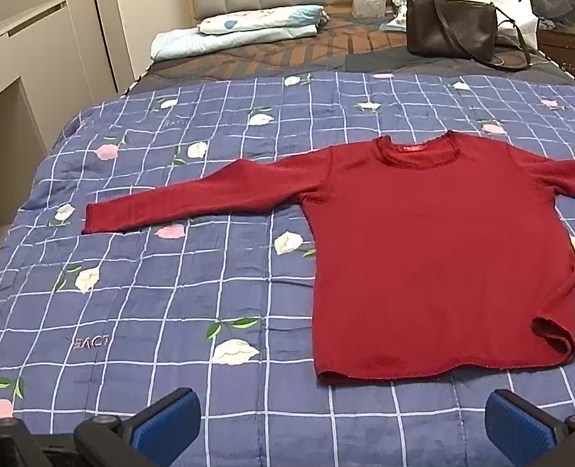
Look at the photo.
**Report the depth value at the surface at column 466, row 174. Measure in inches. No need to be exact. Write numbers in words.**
twenty-nine inches

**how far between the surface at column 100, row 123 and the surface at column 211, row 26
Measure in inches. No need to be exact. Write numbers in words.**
thirty-two inches

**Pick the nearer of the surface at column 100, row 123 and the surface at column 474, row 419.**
the surface at column 474, row 419

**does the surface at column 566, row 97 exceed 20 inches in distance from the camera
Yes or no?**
yes

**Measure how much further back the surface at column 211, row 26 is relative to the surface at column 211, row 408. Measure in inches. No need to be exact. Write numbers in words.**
forty-five inches

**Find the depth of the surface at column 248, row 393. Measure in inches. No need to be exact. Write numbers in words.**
eighteen inches

